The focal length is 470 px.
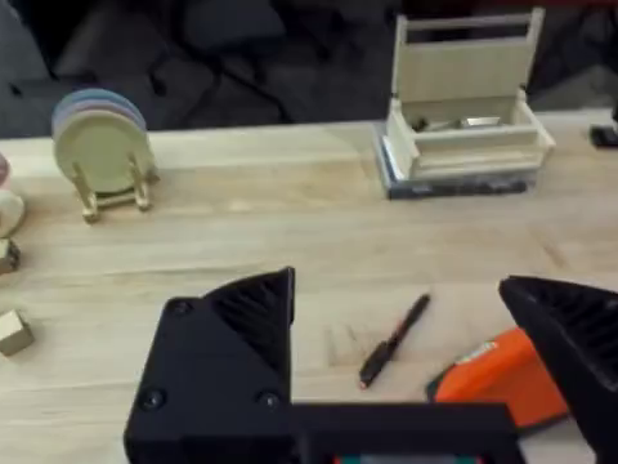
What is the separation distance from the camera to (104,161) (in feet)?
1.993

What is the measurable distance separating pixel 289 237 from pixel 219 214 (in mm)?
100

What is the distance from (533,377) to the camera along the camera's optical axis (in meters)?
0.385

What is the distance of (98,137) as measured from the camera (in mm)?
587

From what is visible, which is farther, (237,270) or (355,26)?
(355,26)

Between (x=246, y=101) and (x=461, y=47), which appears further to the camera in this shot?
(x=246, y=101)

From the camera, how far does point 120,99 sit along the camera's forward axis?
620 millimetres

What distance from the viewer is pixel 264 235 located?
590 mm

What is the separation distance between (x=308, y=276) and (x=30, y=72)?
216.4 cm

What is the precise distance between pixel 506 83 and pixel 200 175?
0.440 meters

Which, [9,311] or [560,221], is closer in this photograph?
[9,311]

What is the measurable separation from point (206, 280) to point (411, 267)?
24.2 cm

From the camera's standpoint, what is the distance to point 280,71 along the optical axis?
226.1cm

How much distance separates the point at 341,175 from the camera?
0.664 meters

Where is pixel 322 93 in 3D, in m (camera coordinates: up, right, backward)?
(0.627, 0.060, -2.138)

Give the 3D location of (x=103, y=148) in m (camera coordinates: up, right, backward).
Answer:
(0.107, -0.264, -0.596)

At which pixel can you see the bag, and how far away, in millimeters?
(502, 378), 384 millimeters

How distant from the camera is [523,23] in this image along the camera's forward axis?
62.4cm

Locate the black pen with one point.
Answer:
(393,340)
